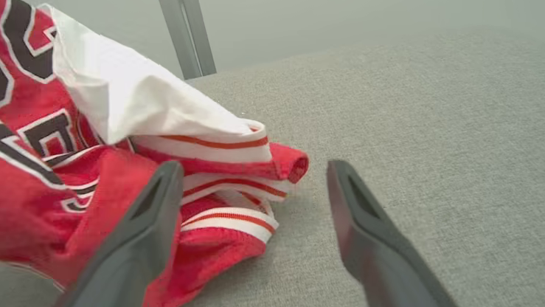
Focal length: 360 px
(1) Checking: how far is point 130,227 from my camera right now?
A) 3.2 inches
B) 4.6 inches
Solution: A) 3.2 inches
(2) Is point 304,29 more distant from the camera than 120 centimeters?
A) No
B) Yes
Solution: A) No
